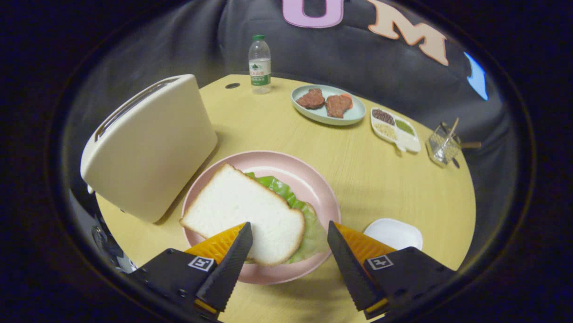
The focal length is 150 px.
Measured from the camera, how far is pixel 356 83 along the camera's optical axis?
52.5 cm

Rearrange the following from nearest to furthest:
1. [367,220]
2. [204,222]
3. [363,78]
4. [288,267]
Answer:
[288,267] < [204,222] < [367,220] < [363,78]

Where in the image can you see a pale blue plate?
(353, 116)

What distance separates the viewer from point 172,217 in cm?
19.1

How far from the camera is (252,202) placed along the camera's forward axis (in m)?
0.191

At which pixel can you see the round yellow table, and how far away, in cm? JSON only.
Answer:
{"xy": [360, 180], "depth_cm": 25.1}

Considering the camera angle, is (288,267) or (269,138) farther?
(269,138)

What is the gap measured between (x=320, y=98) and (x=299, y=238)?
0.411 m

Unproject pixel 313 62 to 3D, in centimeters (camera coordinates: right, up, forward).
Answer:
(10.9, 49.9, 53.1)

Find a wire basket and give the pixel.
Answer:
(442, 144)

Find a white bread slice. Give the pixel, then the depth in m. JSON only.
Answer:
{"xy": [245, 212], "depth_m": 0.181}

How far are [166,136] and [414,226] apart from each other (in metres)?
0.439

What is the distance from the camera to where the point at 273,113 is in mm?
374

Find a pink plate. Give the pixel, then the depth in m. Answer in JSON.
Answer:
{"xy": [309, 180], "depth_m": 0.224}

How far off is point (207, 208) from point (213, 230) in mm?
37

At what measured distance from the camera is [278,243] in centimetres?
15.6

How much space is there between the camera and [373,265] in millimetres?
54

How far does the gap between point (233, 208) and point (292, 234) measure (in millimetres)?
84

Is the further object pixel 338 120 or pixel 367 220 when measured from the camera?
pixel 338 120

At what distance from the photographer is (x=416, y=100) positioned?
418mm

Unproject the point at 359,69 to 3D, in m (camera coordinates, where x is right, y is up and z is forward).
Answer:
(0.287, 0.433, 0.466)

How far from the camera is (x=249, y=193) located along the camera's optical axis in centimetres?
20.1

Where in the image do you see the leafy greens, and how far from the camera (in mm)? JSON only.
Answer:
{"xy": [290, 198], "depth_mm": 206}
